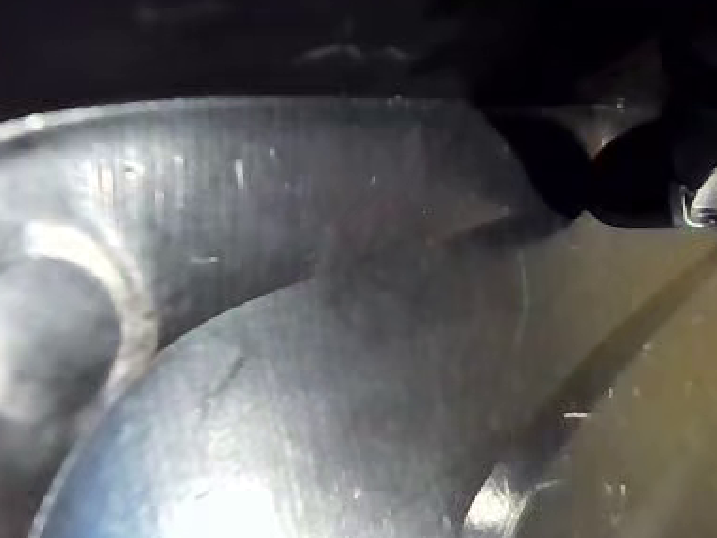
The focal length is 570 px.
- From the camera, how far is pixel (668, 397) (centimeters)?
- The distance from the camera to pixel (668, 397) is 11.8cm.
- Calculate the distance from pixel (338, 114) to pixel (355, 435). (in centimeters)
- The estimated distance from pixel (355, 435) to pixel (338, 114) is 4.5cm.
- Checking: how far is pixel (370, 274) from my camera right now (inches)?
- Pixel (370, 274) appears at a camera distance of 3.4in.
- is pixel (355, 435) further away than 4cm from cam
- yep
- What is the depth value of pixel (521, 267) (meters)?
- Seen from the camera, pixel (521, 267) lies at a depth of 0.096m.
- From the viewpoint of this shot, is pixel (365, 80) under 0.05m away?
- nope
